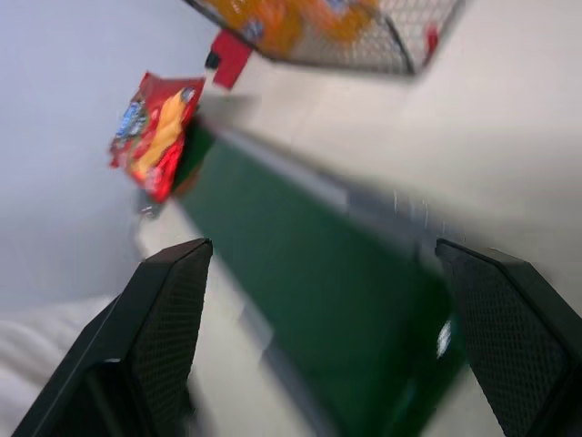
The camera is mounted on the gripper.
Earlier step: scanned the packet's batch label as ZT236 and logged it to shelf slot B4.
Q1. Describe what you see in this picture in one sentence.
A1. A blurry, tilted view past two black gripper fingers shows a long flat strip on a pale surface, with a shiny snack packet at its far end and a wire basket of packages near the top.

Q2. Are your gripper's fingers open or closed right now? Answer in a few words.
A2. They are open

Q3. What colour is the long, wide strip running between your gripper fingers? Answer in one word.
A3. Green

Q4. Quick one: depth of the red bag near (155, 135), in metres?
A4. 0.470 m

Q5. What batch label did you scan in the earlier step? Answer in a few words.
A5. ZT236

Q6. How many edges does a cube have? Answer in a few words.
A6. Twelve edges

